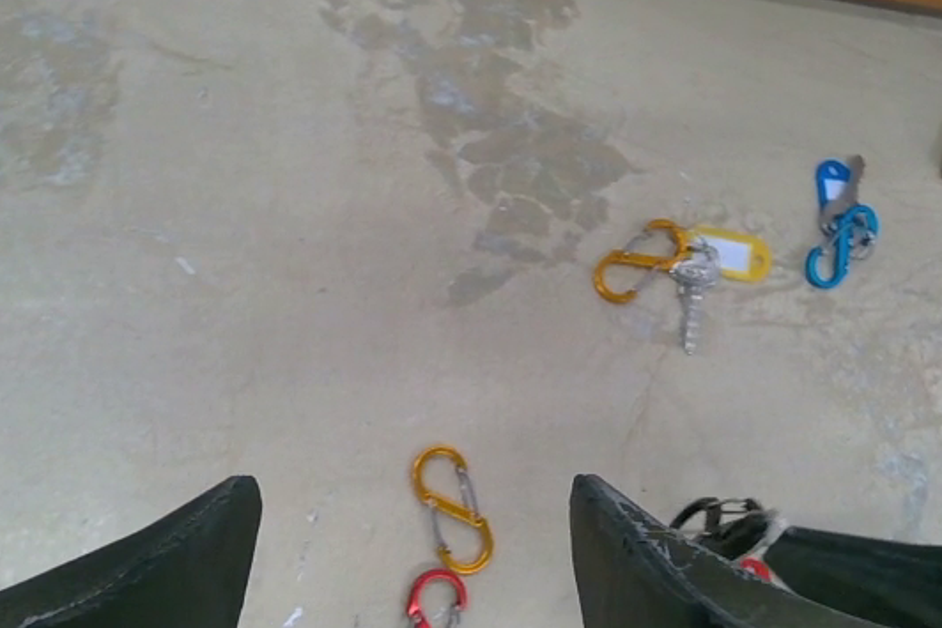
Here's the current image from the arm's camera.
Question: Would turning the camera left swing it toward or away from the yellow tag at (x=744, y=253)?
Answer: away from

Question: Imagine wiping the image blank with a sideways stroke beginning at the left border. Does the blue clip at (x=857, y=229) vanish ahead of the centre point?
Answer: no

